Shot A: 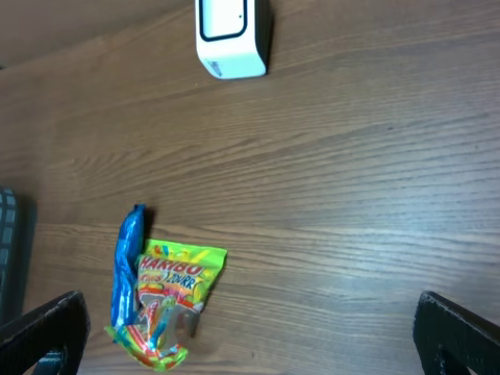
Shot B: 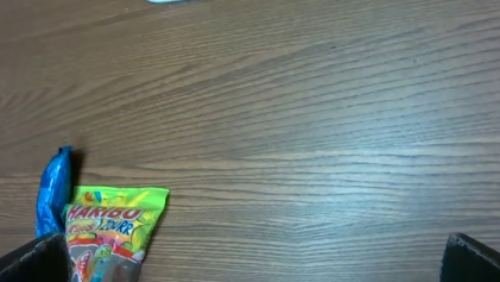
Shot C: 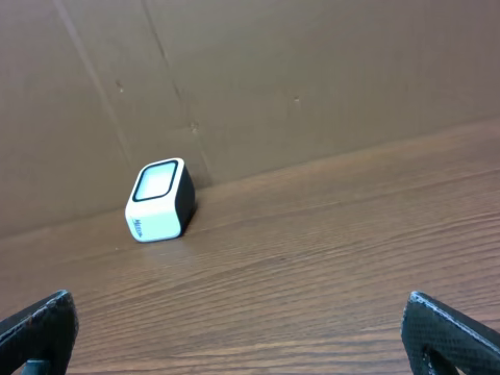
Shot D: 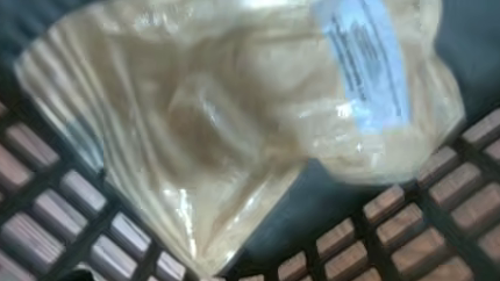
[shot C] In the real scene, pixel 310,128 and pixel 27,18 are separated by fifty-two centimetres, point to point.
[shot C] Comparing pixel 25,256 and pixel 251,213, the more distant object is pixel 25,256.
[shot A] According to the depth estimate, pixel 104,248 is fifty-five centimetres from the camera.
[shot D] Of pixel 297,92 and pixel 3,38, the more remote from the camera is pixel 3,38.
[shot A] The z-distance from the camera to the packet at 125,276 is forty-seven centimetres.
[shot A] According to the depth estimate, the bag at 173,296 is forty centimetres from the camera.
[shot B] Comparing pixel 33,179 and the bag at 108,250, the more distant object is pixel 33,179.
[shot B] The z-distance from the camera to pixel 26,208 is fifty-three centimetres.
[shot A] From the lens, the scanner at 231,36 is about forty-three centimetres away.
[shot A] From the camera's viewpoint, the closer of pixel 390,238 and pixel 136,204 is pixel 390,238.
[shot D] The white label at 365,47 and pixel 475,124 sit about nine centimetres from each other.
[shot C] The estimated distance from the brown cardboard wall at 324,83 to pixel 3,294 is sixty-three centimetres.
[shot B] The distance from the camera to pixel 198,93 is forty-seven centimetres.
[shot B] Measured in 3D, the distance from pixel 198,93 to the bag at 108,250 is twenty centimetres.
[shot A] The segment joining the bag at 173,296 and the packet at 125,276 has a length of ten centimetres.
